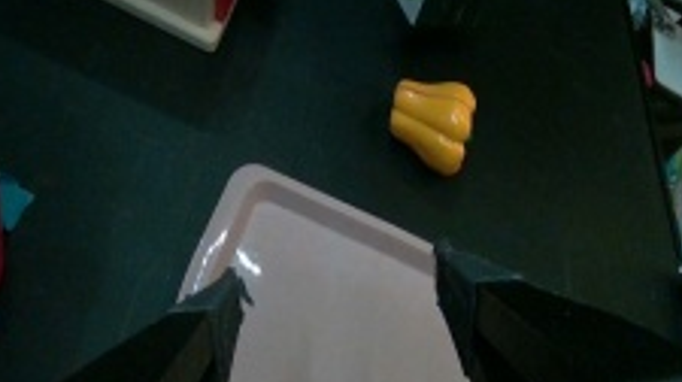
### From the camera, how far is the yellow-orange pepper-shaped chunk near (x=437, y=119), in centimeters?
34.0

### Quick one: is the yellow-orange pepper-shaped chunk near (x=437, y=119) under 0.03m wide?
no

